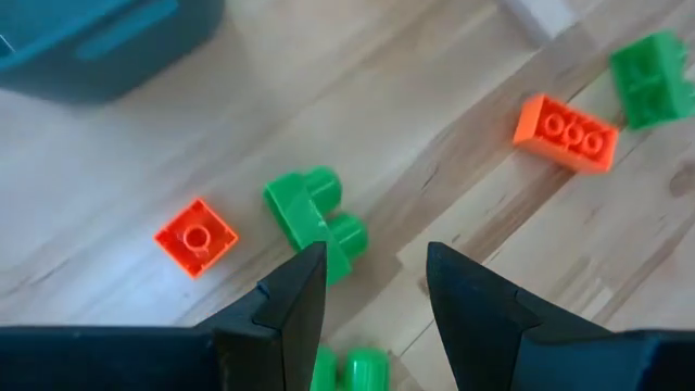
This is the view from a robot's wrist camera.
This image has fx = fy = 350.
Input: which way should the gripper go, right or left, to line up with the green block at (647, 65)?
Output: Right.
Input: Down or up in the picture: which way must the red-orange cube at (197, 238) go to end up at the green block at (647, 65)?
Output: Up.
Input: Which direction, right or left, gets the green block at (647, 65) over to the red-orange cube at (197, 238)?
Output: Left.
